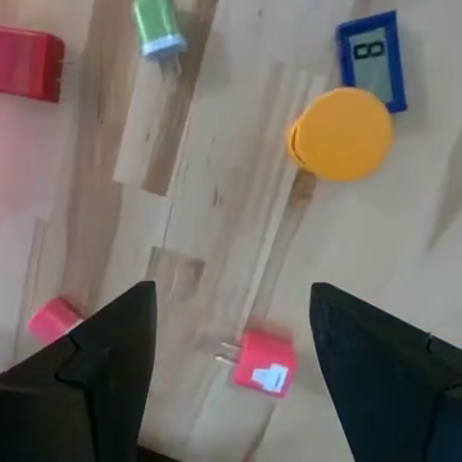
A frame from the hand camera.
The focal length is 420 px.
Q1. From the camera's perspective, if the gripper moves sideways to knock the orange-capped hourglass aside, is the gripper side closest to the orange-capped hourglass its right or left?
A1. right

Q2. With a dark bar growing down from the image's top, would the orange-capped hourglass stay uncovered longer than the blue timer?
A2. yes

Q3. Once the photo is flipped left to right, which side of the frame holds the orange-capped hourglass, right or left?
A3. left

